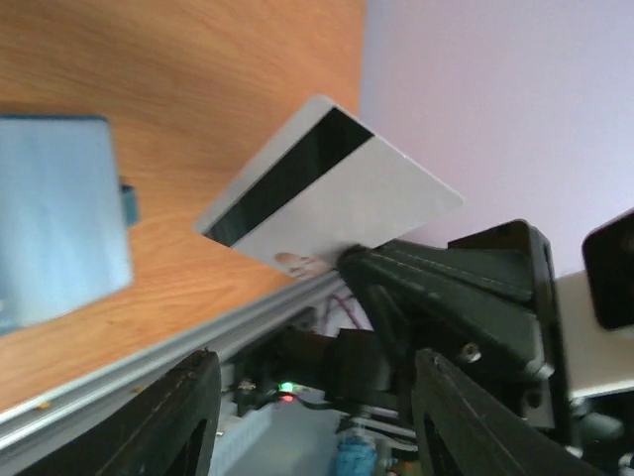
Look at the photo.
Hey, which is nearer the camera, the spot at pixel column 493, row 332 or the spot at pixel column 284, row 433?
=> the spot at pixel column 493, row 332
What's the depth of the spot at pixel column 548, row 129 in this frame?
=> around 600 mm
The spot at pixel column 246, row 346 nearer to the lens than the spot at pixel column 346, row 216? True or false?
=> false
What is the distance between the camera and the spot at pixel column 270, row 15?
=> around 384 mm
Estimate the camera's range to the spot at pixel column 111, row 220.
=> around 218 mm
